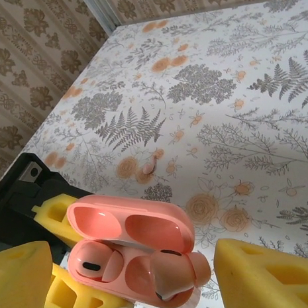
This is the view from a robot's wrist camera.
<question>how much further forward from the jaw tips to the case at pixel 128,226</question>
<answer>16 mm.</answer>
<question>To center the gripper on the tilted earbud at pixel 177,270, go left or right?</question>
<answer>Right.</answer>
